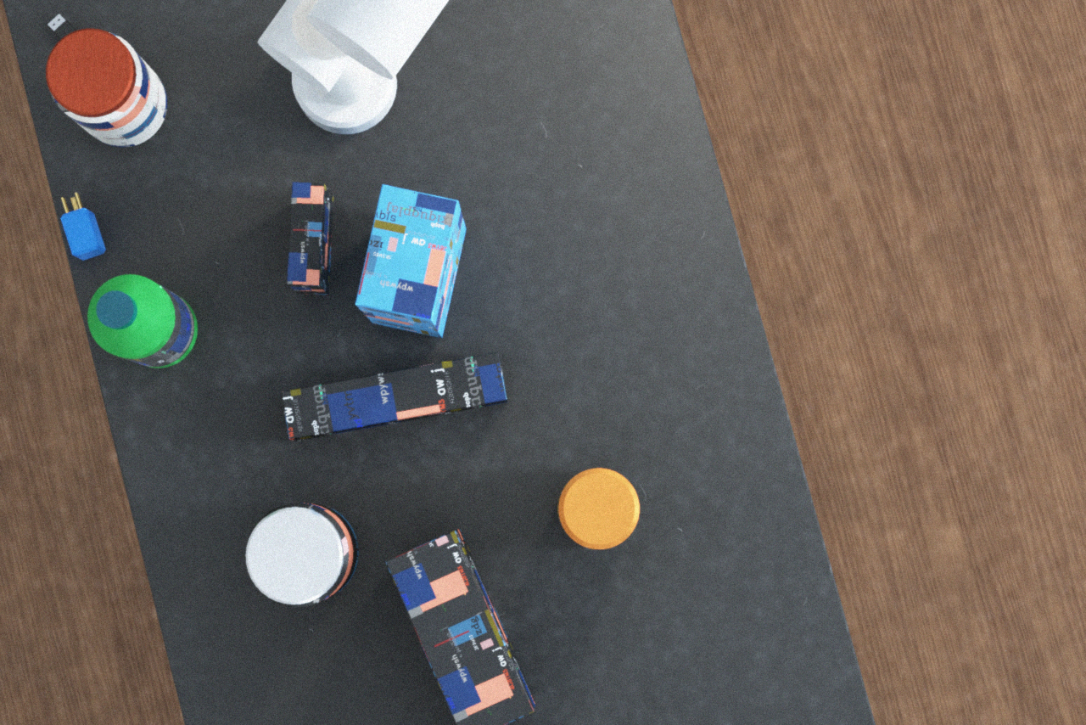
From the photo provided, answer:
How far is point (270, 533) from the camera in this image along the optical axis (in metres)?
1.487

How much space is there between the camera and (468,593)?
58.89 inches

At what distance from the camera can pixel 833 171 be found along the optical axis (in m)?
2.242

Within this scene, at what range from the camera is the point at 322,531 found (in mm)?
1487

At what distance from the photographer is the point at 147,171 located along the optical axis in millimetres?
1618

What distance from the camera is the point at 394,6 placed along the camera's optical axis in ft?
3.750

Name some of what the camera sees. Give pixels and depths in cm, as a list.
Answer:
- jar [301, 553]: 148.6 cm
- box [461, 632]: 149.3 cm

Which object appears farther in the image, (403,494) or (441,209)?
(403,494)

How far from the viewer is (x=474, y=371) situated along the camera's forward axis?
1.563m

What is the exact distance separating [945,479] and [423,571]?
928 mm

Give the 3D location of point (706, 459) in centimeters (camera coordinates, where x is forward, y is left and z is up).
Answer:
(159.8, -14.4, -8.6)

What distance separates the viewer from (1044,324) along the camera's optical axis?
2.227 m

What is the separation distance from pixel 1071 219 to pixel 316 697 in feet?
3.846

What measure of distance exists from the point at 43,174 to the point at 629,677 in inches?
42.65

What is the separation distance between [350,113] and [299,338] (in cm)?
20.3

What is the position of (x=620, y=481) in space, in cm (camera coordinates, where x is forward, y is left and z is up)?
(147.4, -6.3, -9.7)

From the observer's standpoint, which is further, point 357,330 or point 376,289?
point 357,330

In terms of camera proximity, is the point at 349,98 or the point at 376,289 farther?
the point at 349,98
